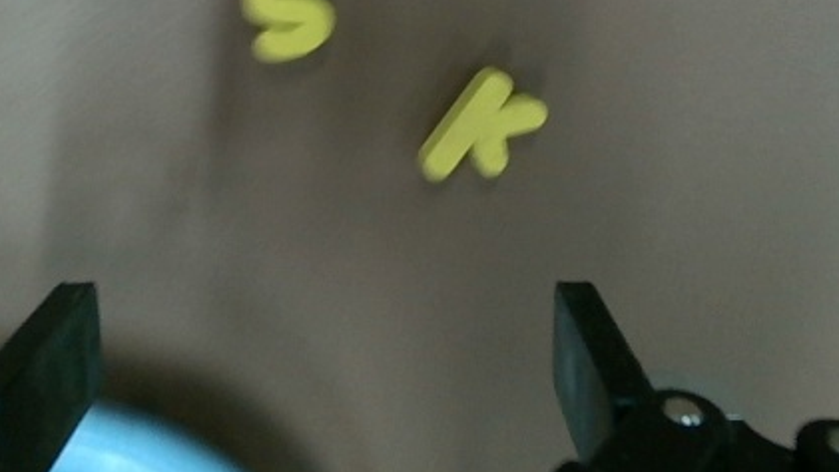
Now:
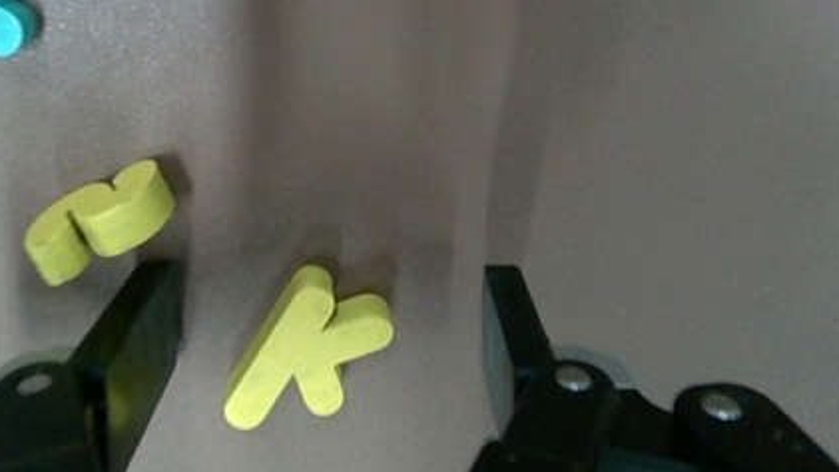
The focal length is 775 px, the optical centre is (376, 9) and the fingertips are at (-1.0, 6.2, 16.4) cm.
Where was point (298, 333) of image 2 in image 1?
[483, 109]
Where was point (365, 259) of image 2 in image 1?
[525, 68]
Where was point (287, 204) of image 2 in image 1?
[482, 18]
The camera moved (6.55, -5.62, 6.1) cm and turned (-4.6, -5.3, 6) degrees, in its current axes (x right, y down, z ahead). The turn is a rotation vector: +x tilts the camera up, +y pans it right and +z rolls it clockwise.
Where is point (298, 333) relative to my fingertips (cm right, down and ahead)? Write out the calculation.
Match in image 1: (483, 109)
Lens distortion: small
Corrected for the turn = (483, 109) rotated by (4.6, 5.3, -6) degrees = (563, 32)
Disparity in y = 32 - 333 = -301 px
Pixels from centre = 32 - 9 = 23 px
Depth = (focal length * move down - pixels from centre * move ahead) / disparity = (775 * (-5.62) - 23 * 6.1) / (-301) = (-4355.5 - 140.3) / (-301) = -4495.8 / (-301) = 14.9 cm
Right of the camera = (x - centre x) * depth / focal length = (298 - 376) * 14.9 / 775 = -1.5 cm
Down from the camera = (y - centre y) * depth / focal length = (333 - 9) * 14.9 / 775 = 6.2 cm
From the fingertips = (right, down, depth) - fingertips = (-1.5, 6.2, 14.9) - (-1.0, 6.2, 16.4) = (-0.5, 0.0, -1.5) cm
Between the fingers? yes
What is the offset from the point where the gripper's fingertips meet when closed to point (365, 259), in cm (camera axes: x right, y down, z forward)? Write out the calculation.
Match in image 1: (525, 68)
Lens distortion: small
Corrected for the turn = (525, 68) rotated by (4.6, 5.3, -6) degrees = (603, -14)
Disparity in y = -14 - 259 = -273 px
Pixels from centre = -14 - 9 = -23 px
Depth = (focal length * move down - pixels from centre * move ahead) / disparity = (775 * (-5.62) - (-23) * 6.1) / (-273) = (-4355.5 - (-140.3)) / (-273) = -4215.2 / (-273) = 15.4 cm
Right of the camera = (x - centre x) * depth / focal length = (365 - 376) * 15.4 / 775 = -0.2 cm
Down from the camera = (y - centre y) * depth / focal length = (259 - 9) * 15.4 / 775 = 5.0 cm
From the fingertips = (right, down, depth) - fingertips = (-0.2, 5.0, 15.4) - (-1.0, 6.2, 16.4) = (0.8, -1.2, -1.0) cm
Between the fingers? maybe
